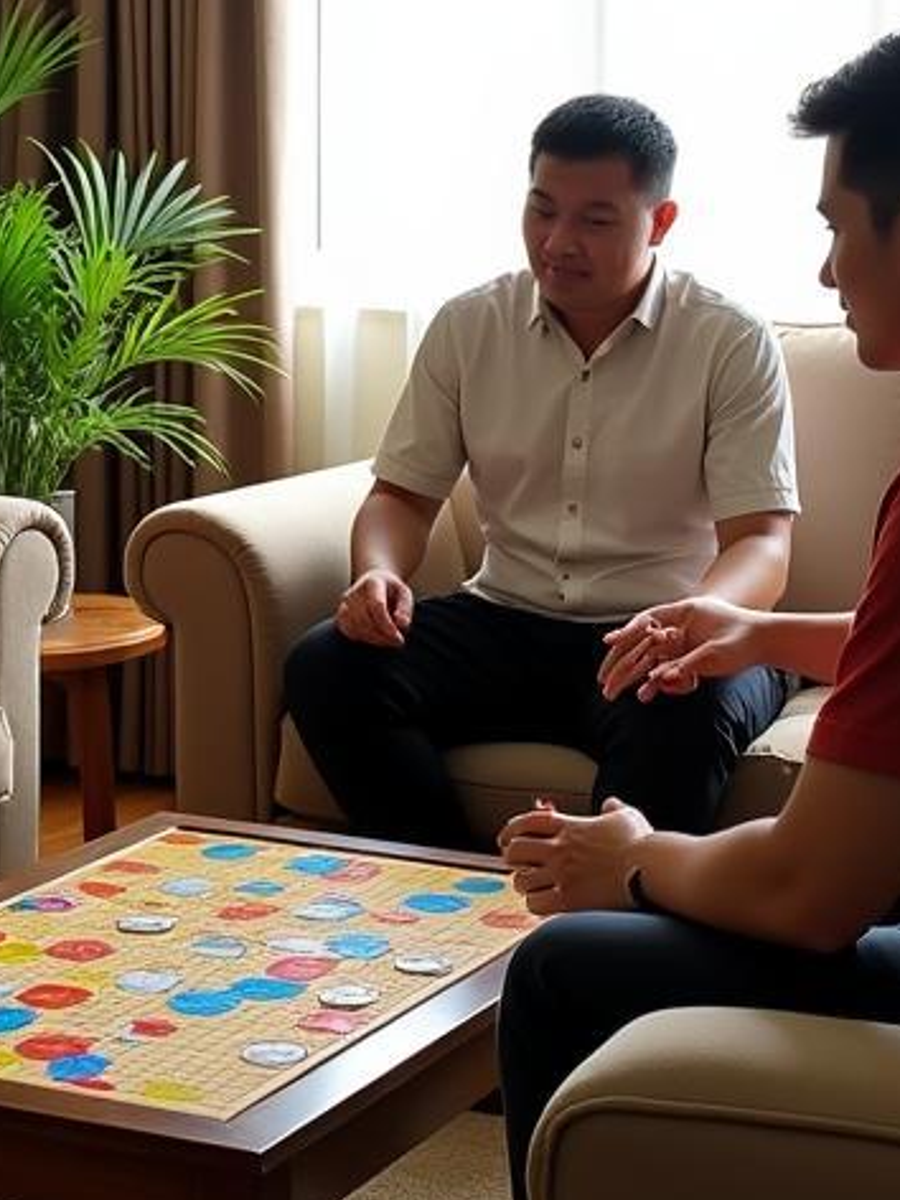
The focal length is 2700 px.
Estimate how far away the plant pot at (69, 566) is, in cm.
430.5
